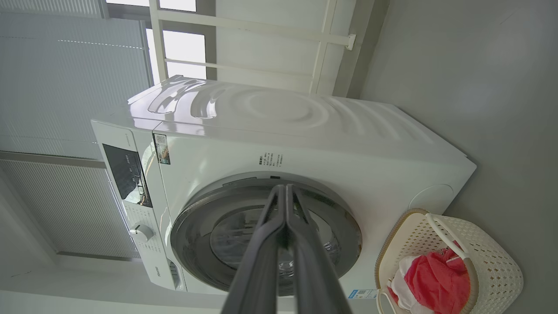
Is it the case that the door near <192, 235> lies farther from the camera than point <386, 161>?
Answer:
yep
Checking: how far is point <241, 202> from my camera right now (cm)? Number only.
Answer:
44.9
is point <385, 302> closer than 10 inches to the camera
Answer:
nope
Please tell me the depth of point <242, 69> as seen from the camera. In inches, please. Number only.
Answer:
49.9
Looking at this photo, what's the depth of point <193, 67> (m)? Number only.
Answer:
1.272
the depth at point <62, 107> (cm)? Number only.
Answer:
143.9
